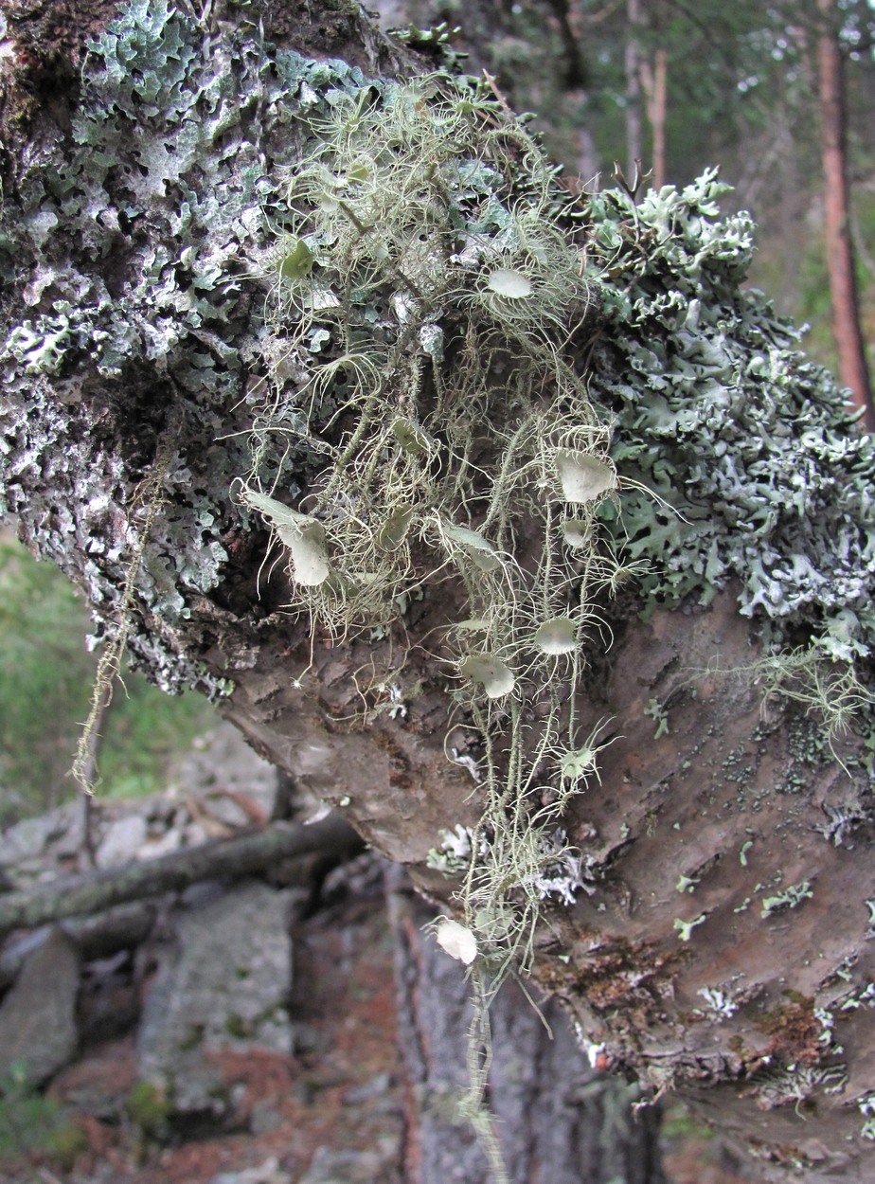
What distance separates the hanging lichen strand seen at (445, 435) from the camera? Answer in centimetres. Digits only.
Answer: 22.7
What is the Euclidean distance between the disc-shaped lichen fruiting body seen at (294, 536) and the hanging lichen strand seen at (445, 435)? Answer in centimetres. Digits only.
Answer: 3.2
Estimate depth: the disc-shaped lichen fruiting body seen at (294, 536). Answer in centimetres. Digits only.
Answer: 21.9
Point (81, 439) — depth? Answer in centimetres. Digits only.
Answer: 22.5
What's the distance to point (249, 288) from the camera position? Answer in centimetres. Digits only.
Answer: 22.2
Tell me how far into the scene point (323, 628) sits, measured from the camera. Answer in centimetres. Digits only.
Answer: 23.6
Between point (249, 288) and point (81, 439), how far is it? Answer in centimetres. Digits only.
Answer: 3.8
